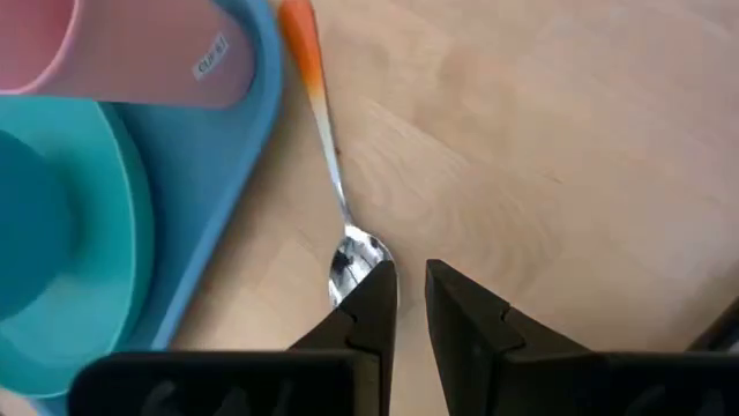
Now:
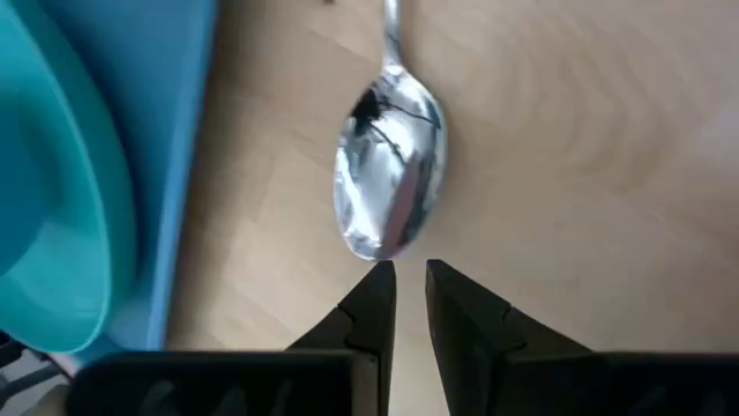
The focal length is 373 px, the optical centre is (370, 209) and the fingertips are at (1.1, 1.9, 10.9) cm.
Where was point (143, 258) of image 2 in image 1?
[144, 316]
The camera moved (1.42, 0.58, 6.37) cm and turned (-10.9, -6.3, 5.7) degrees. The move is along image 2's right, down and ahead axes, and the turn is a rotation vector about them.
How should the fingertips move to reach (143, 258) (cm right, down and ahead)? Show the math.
In image 1: (144, 316)
Lens distortion: small
With the camera's turn undone = (144, 316) rotated by (10.9, 6.3, -5.7) degrees = (211, 256)
Disparity in x = 211 − 143 = 68 px
Pixels from centre = 211 − 370 = -159 px
Depth = (focal length × move right − pixels from centre × move ahead) / disparity = (373 × 1.42 − (-159) × 6.37) / 68 = (529.66 − (-1012.83)) / 68 = 1542.49 / 68 = 22.7 cm
Right of the camera ≈ -14.0 cm
Down from the camera ≈ 3.0 cm
Offset = (right, down, depth) − fingertips = (-14.0, 3.0, 22.7) − (1.1, 1.9, 10.9) = (-15.1, 1.1, 11.8) cm
If I closed now, would that point be between the fingertips? no
